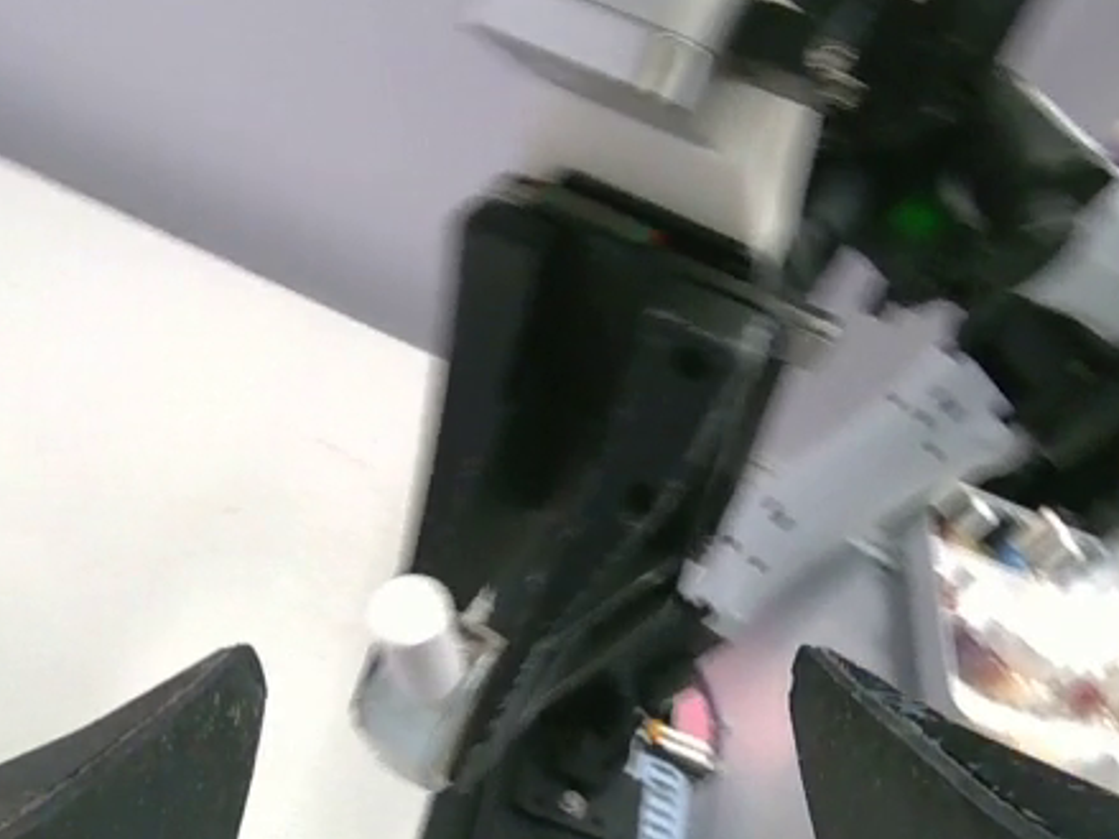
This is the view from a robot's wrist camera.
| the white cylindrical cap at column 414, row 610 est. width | 1.6 cm. |
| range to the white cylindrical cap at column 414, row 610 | 19.6 cm. |
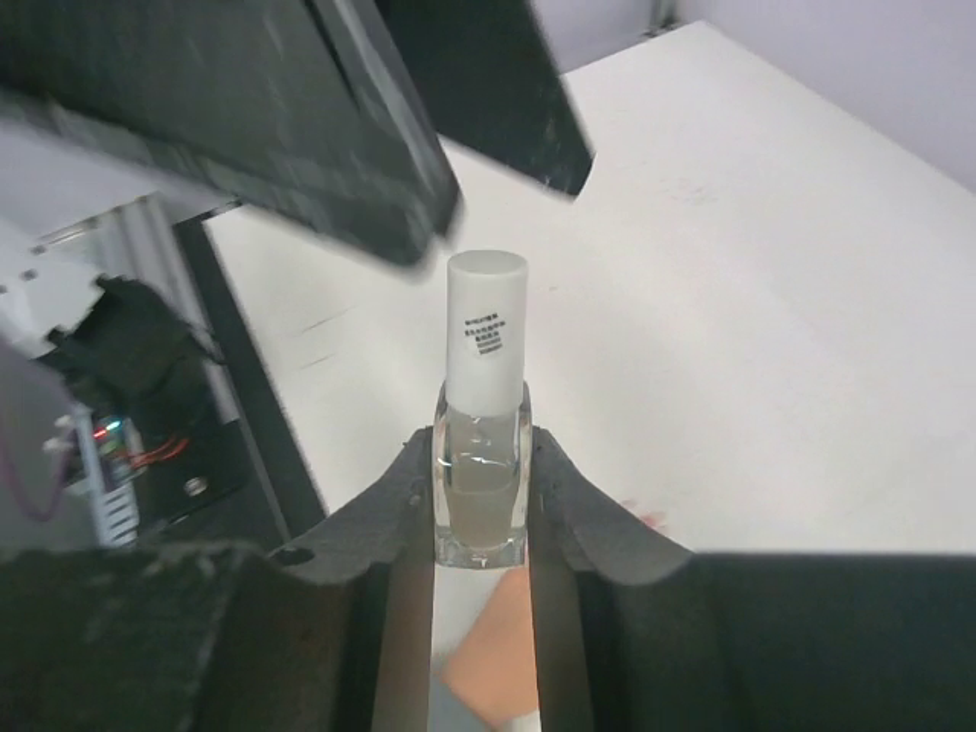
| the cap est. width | 1.5 cm. |
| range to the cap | 10.7 cm. |
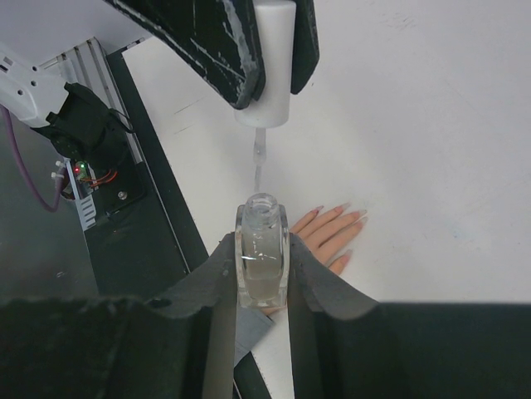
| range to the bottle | 11.5 cm. |
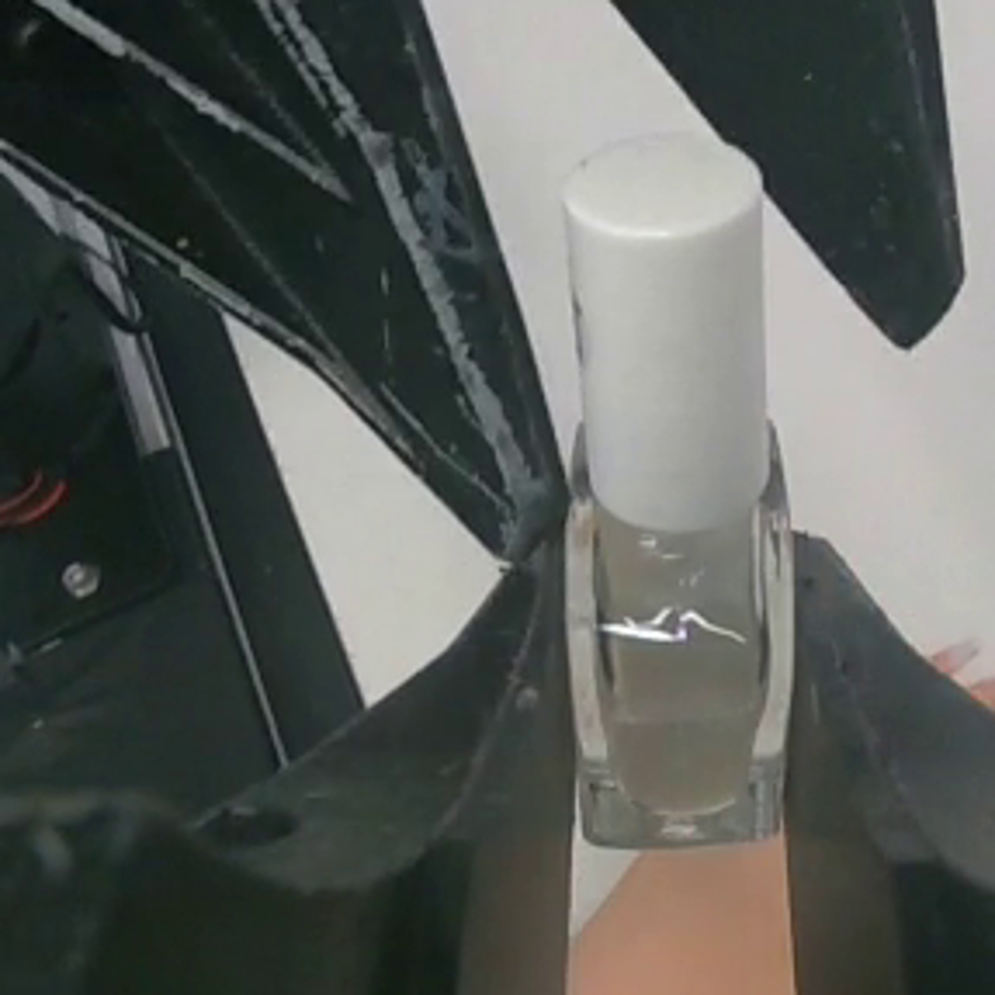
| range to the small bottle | 11.9 cm. |
